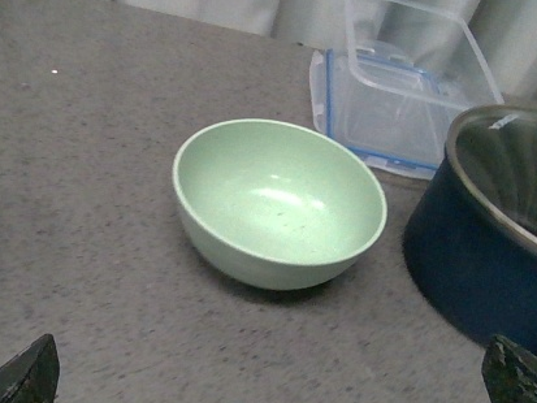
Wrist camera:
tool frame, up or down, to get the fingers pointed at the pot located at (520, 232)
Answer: In the gripper's own frame, pointing straight at the pot located at (520, 232) requires the gripper to move down.
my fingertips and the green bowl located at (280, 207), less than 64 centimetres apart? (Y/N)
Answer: Y
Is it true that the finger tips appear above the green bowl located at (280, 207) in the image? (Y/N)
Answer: N.
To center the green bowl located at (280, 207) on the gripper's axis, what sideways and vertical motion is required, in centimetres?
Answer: To center the green bowl located at (280, 207) on the tool axis, the gripper moves 3.6 centimetres to the right and 10.8 centimetres down.
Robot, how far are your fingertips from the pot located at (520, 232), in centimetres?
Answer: The pot located at (520, 232) is located 23.8 centimetres from the end effector's fingertips.
